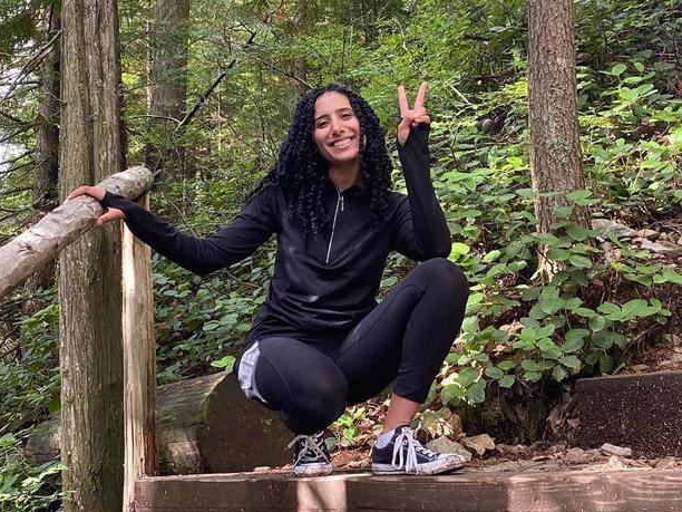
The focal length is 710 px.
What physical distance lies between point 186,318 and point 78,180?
188cm

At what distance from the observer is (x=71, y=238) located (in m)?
2.35

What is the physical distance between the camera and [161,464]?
3869 mm

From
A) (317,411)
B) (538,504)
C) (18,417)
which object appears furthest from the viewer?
(18,417)

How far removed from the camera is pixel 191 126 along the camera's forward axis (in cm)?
775

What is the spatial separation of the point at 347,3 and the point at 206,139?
8.55 feet

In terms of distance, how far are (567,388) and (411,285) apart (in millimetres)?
1577

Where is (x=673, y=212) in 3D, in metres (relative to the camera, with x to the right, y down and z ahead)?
(2.15, -0.28, 4.67)

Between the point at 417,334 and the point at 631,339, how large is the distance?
1.75 meters

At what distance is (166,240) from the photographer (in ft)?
8.72

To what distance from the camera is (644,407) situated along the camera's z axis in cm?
330

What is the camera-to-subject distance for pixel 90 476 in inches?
152

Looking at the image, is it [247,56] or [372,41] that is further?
[372,41]

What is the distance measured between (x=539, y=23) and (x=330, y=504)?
129 inches

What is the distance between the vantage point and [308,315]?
2.70 m

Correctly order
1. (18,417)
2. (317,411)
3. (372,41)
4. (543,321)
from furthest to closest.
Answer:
(372,41), (18,417), (543,321), (317,411)

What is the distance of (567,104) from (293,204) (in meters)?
2.22

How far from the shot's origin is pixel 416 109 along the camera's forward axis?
2.55 metres

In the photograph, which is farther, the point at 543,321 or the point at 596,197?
the point at 596,197

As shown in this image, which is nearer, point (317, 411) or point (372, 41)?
point (317, 411)

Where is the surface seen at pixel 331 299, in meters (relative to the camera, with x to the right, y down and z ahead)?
(-0.04, 0.17, 2.71)

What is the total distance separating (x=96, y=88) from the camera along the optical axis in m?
4.09

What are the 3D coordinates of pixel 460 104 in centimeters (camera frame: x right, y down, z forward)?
(108, -137, 651)
